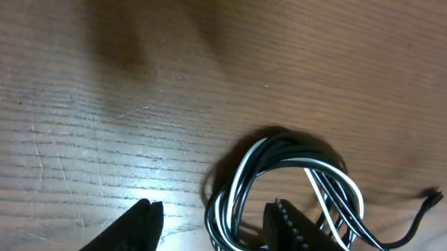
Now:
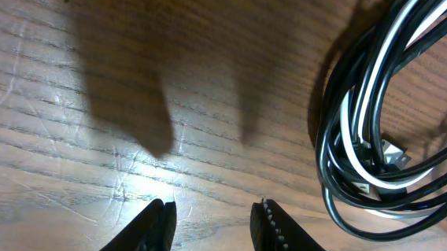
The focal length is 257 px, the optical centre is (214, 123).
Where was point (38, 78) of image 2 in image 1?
[9, 152]
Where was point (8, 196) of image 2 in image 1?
out of view
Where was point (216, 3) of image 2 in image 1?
[116, 85]
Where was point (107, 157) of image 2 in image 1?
[66, 196]
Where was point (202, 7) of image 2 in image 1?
[108, 89]
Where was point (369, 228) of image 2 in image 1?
hidden
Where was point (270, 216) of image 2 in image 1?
on the gripper
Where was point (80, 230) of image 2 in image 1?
out of view
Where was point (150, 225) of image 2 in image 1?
on the gripper
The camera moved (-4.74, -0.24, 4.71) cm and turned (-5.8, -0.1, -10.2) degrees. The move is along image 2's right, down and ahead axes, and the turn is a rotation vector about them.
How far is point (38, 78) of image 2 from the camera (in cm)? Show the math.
In image 1: (9, 152)
Lens distortion: small
With the camera's turn undone = (9, 152) rotated by (5.8, 0.1, 10.2) degrees = (10, 89)
Disparity in x = 10 - 38 = -28 px
Pixels from centre = 10 - 214 = -204 px
Depth = (focal length * move right - pixels from centre * move ahead) / disparity = (257 * (-4.74) - (-204) * 4.71) / (-28) = (-1218.18 - (-960.84)) / (-28) = -257.34 / (-28) = 9.2 cm
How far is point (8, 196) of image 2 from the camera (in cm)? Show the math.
In image 1: out of view, so can't triangulate
Depth by eye: about 10.2 cm
